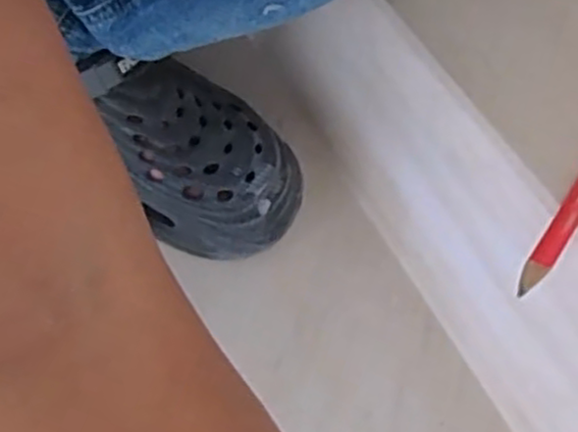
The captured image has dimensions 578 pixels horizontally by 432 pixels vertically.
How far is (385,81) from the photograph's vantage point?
1.508 feet

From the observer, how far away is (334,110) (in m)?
0.55

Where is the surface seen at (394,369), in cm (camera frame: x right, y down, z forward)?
(6.5, 9.6, 49.1)

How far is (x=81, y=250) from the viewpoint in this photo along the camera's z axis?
6.62 inches

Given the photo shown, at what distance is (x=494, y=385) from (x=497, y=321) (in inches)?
2.02

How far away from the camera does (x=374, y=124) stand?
1.659 feet

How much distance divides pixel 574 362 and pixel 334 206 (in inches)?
7.95

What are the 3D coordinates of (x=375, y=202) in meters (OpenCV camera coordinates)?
(0.060, -0.012, 0.538)

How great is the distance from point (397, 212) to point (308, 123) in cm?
11.5

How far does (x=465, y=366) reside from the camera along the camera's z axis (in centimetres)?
50.1

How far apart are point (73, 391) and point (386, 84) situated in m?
0.34

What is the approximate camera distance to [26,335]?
6.20 inches

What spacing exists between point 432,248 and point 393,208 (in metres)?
0.04

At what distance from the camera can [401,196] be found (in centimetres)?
50.8

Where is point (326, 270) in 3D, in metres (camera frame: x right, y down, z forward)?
(0.024, 0.037, 0.521)

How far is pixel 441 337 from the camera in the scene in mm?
508

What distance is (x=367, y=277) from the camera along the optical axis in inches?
20.62

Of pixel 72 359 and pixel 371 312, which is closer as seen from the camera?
pixel 72 359

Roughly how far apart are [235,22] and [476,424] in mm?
289
